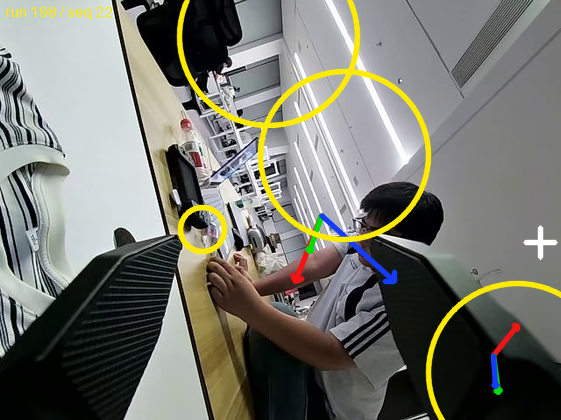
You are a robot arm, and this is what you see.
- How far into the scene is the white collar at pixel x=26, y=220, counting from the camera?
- ~7.8 inches
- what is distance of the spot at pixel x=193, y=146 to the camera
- ~28.8 inches
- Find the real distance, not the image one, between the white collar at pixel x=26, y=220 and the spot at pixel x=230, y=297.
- ~18.1 inches
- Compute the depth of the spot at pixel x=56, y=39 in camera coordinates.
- ~13.3 inches
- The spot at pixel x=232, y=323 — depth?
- ~26.9 inches
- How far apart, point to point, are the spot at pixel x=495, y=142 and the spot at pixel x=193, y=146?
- ~87.2 inches
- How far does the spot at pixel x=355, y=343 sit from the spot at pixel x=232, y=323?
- ~12.5 inches
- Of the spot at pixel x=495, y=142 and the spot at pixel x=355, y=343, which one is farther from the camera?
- the spot at pixel x=495, y=142
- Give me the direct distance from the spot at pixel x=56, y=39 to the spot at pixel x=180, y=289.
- ~15.1 inches
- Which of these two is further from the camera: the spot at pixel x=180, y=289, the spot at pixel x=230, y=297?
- the spot at pixel x=230, y=297
